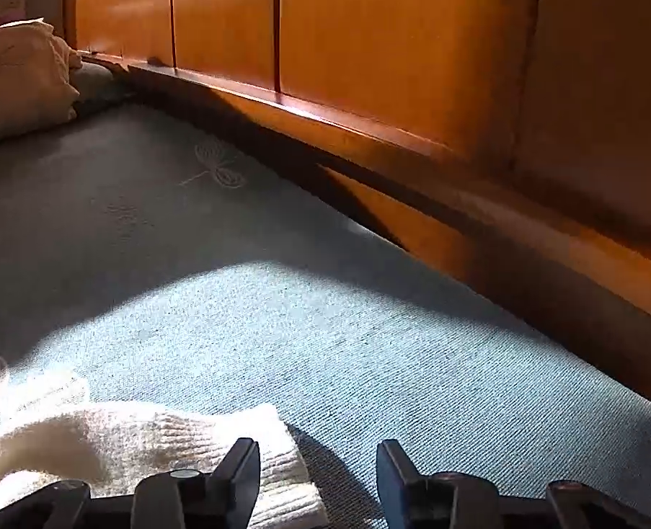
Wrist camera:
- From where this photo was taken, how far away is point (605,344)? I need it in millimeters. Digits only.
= 254
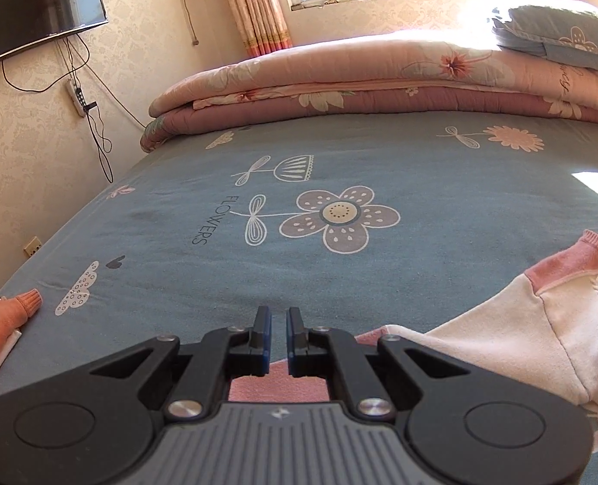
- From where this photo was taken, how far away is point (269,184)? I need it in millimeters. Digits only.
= 606
